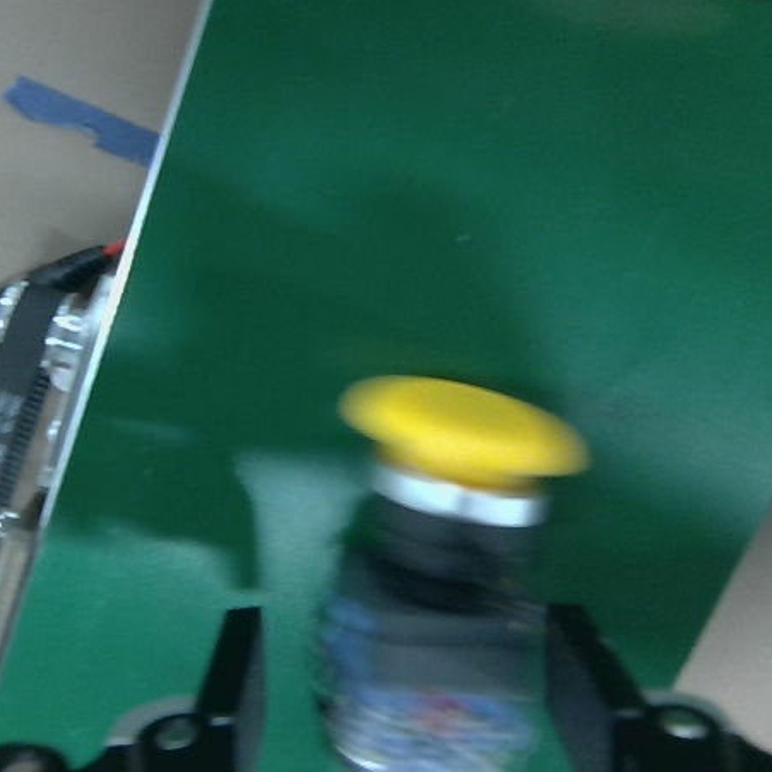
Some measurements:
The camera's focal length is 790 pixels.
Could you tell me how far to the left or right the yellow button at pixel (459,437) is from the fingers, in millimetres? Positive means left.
-11
